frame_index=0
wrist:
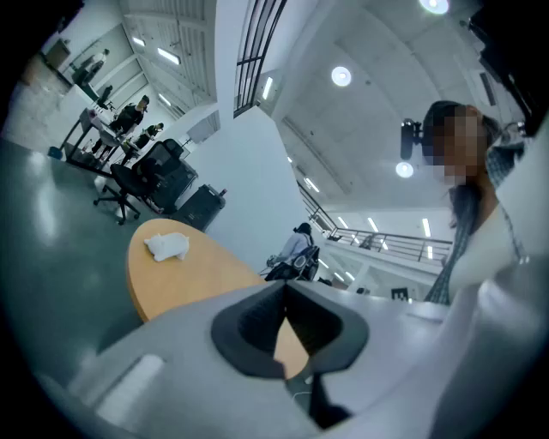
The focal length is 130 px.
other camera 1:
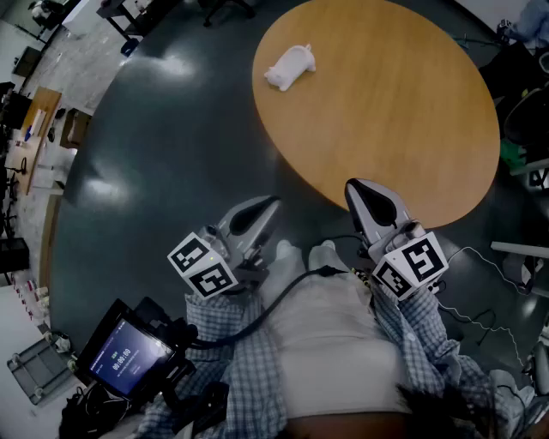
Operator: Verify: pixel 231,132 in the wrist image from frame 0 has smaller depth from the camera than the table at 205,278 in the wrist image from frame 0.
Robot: nope
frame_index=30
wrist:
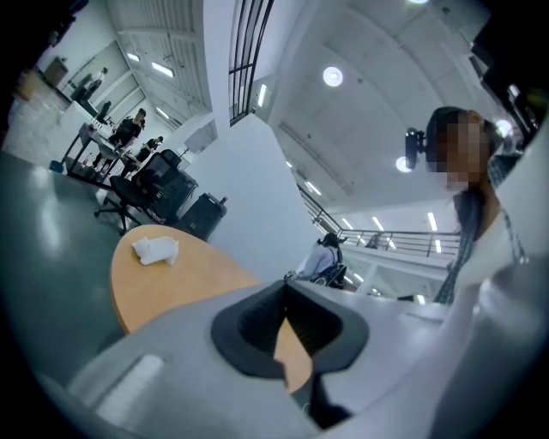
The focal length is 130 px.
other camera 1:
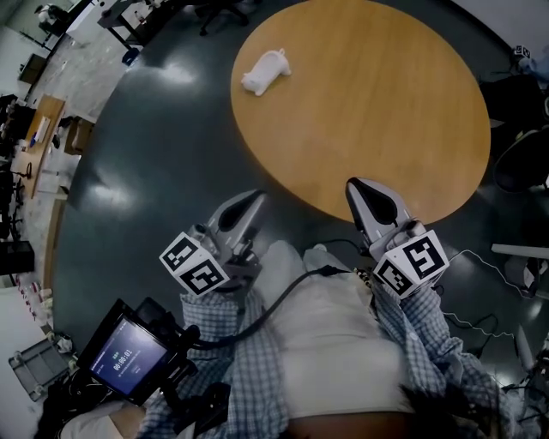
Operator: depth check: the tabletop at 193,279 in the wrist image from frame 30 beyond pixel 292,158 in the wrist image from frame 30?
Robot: nope
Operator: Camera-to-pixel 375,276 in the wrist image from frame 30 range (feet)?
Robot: Approximately 9.3 feet.
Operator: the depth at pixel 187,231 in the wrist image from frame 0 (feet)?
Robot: Depth: 2.1 feet.
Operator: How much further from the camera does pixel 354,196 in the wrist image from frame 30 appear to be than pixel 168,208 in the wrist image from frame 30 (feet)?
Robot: by 13.0 feet
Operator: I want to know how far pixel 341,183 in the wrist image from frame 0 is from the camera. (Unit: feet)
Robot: Close to 18.8 feet.
